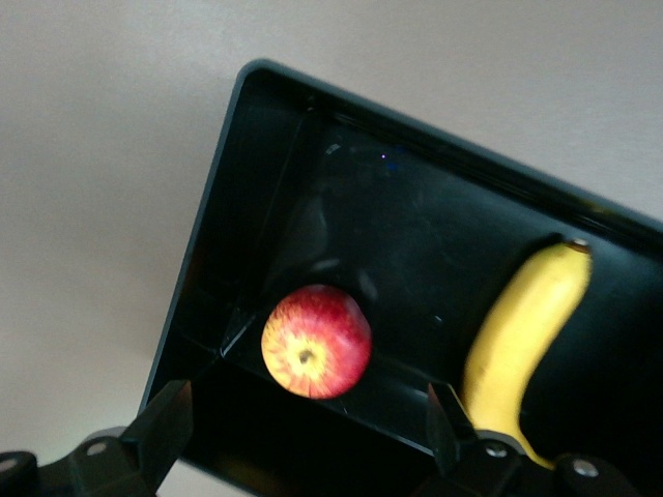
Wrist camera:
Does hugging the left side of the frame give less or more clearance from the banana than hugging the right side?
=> More.
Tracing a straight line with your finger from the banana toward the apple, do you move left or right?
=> Left.
